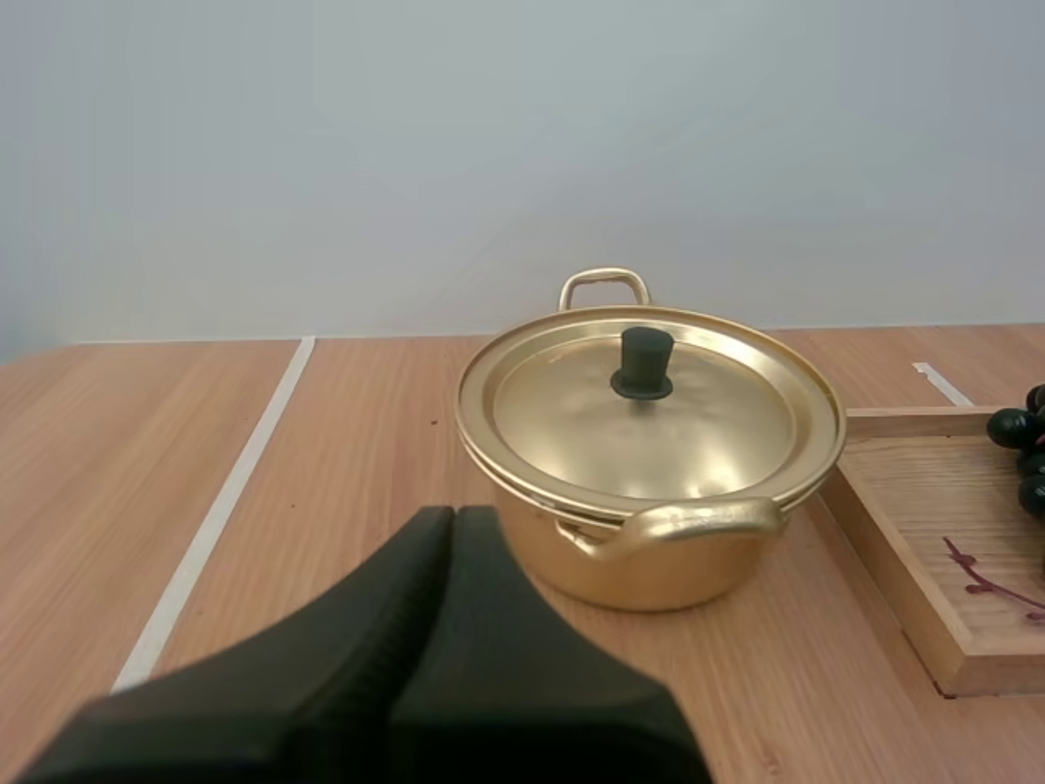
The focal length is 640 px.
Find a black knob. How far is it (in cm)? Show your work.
Location: (640, 361)
Edge pixels: (641, 399), (643, 327)
Apparent size = √((643 − 641)² + (399 − 327)²) = 72 px
Real size ≈ 3.1 cm
Distance from the camera = focal length × real size / apparent size = 640 × 3.1 / 72 = 27.6 cm
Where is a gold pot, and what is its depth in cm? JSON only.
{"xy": [653, 474], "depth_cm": 24.5}
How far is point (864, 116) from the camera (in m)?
0.419
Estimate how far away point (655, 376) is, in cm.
27.3
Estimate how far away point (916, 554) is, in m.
0.289
